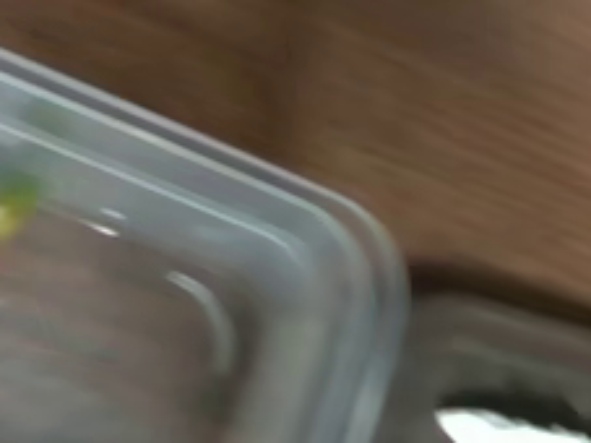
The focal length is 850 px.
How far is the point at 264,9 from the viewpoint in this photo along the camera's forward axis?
10.98 inches

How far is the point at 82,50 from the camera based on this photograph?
267mm

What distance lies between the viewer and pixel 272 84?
275 mm

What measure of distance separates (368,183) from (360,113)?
0.075 ft

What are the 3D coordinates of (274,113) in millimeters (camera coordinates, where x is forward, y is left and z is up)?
(274, 5, 33)

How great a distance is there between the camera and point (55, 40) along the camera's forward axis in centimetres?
26.6

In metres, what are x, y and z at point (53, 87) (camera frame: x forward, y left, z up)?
(0.263, 0.067, 0.037)

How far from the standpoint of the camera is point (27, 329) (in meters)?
0.251

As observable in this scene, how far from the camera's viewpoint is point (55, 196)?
258mm

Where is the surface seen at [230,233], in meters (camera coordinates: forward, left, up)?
(0.265, 0.018, -0.004)

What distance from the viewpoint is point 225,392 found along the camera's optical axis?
0.842 feet

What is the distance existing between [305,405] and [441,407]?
44mm

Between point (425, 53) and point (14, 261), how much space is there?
14.2 cm

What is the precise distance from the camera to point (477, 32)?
292 millimetres

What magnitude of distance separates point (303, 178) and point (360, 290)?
39 millimetres

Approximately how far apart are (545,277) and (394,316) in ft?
0.189

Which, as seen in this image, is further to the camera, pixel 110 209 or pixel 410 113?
pixel 410 113

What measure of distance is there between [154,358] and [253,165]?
65 millimetres

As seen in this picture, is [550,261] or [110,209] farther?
[550,261]

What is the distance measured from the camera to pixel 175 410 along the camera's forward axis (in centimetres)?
25.3

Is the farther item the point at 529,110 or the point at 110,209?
the point at 529,110
